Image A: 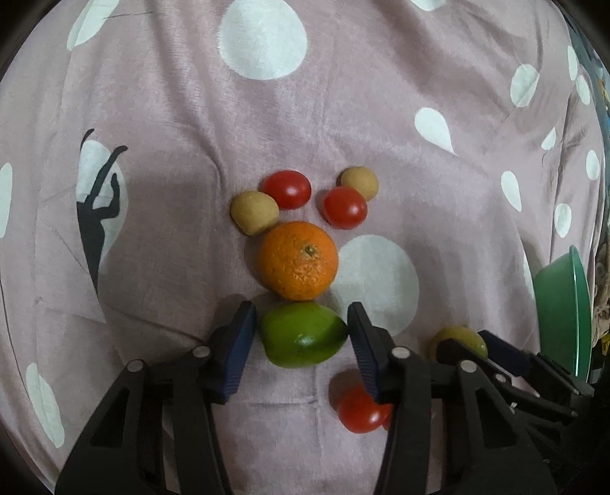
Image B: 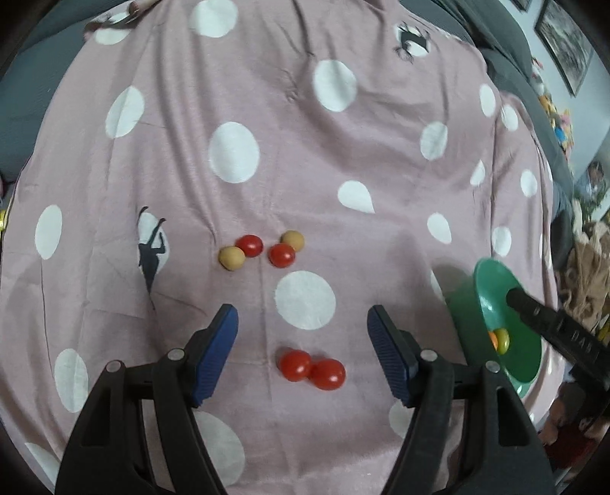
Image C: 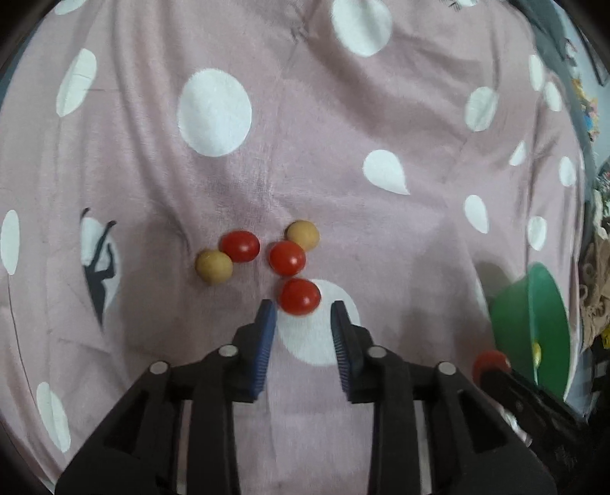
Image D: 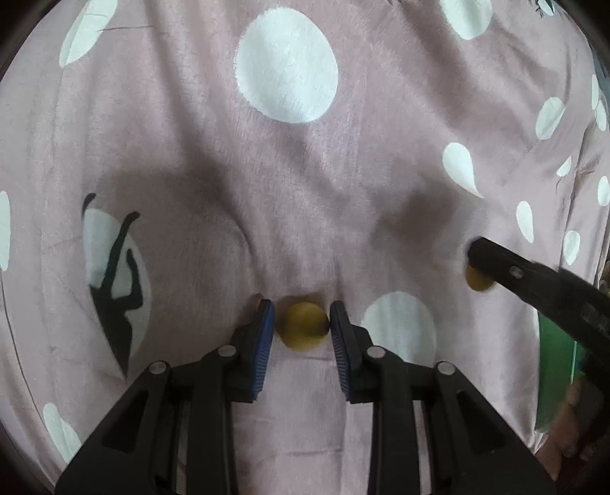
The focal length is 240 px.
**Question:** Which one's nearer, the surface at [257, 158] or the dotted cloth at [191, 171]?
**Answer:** The dotted cloth at [191, 171]

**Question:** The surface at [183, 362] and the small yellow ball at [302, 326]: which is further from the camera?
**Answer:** The small yellow ball at [302, 326]

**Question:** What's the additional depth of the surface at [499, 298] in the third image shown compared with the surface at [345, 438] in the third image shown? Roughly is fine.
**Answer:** Approx. 0.07 m

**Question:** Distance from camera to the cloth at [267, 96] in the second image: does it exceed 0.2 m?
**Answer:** Yes

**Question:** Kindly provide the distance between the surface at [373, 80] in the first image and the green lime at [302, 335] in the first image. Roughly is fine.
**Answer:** Approx. 0.20 m

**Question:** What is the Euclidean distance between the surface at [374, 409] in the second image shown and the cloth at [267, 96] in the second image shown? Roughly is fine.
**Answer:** Approx. 0.37 m

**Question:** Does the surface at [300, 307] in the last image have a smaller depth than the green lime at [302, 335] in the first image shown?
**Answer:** No

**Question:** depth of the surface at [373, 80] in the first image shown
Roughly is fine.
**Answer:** Approx. 0.15 m

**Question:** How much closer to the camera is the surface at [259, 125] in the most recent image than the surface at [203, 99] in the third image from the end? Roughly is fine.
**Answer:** 0.10 m

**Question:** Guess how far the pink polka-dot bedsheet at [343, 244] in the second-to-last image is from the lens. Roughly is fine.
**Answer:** Approx. 0.21 m

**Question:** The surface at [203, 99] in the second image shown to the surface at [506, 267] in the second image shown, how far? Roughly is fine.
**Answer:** Approx. 0.49 m

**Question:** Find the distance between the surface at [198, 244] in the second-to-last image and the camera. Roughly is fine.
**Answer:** Approx. 0.16 m

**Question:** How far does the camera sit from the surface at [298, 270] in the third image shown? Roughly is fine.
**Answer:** Approx. 0.18 m

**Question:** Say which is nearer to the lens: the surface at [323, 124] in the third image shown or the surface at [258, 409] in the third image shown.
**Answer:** The surface at [258, 409] in the third image shown

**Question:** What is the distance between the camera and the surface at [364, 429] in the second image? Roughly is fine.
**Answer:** Approx. 0.16 m

